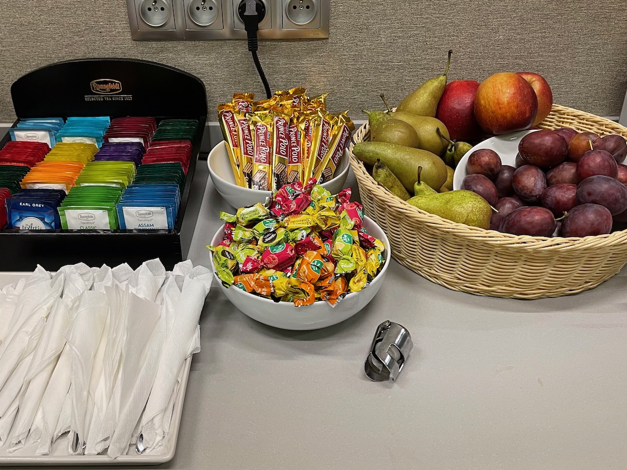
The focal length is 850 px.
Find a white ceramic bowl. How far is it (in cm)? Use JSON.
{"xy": [510, 156], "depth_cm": 113.7}
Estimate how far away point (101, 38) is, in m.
1.287
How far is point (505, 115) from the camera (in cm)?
110.8
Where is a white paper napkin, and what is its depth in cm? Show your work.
Location: (174, 354)
Opposite edges: (144, 448), (201, 266)
Span in the image = √((201 − 144)² + (448 − 266)²) = 191 px
Physical span ≈ 20.8 cm
Distance = focal length × physical span / span in the image = 850 × 20.8 / 191 = 92.6 cm
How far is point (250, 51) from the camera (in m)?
1.274
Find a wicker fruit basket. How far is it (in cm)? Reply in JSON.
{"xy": [517, 252], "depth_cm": 97.9}
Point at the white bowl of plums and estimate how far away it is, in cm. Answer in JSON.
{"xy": [560, 182], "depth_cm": 105.4}
